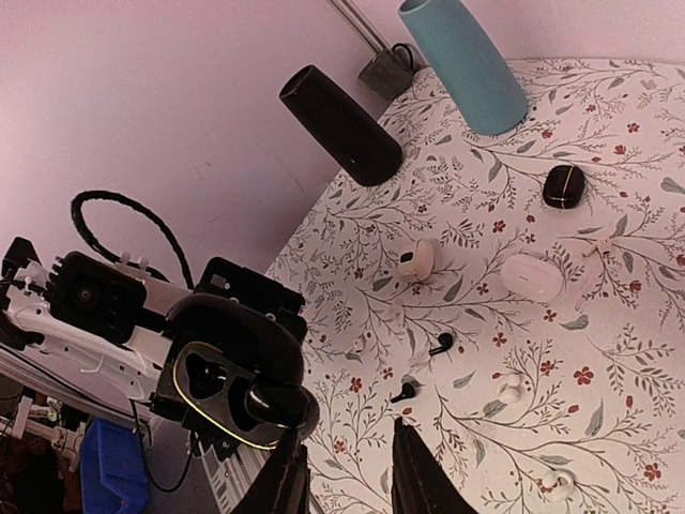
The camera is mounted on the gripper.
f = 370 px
Prompt: If this picture were projected onto a screen, which side would the small black case at (564, 184) be on for the audience in front: left or right?
[a] right [b] left
Response: a

Prompt: Seen from the camera, to align the gripper with the teal vase, should I move the gripper right or left?
[a] left [b] right
Response: b

Prompt: If the small black case at (564, 184) were shoved to the left across the picture, would it head toward the middle or the edge?
[a] the edge [b] the middle
Response: b

